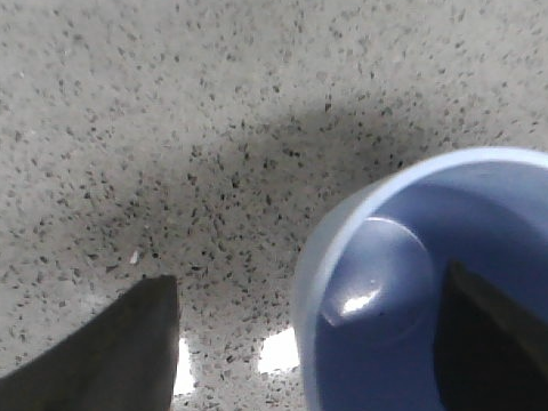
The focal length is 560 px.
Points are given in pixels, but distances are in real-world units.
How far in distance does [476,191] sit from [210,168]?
0.10m

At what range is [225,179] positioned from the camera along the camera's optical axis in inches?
8.18

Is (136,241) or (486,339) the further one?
(136,241)

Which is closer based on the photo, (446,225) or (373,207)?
(373,207)

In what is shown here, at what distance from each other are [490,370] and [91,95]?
16.5 centimetres

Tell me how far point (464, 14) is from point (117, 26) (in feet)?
0.43

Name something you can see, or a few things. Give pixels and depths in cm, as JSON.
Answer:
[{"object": "blue cup", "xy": [490, 219], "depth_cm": 15.9}]

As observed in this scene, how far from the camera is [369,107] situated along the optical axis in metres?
0.21

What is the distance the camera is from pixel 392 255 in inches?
8.31

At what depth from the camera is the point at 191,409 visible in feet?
0.67

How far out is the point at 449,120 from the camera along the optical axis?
8.41 inches

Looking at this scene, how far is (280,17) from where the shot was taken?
0.21m

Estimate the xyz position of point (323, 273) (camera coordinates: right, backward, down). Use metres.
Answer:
(0.009, -0.103, 0.012)

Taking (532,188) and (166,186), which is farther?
(166,186)

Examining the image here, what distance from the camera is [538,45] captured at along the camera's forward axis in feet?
0.71

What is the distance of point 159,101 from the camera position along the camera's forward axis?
20.7 cm

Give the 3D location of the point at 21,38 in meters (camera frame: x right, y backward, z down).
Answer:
(-0.090, -0.204, -0.060)

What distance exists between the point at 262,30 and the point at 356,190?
0.07 meters
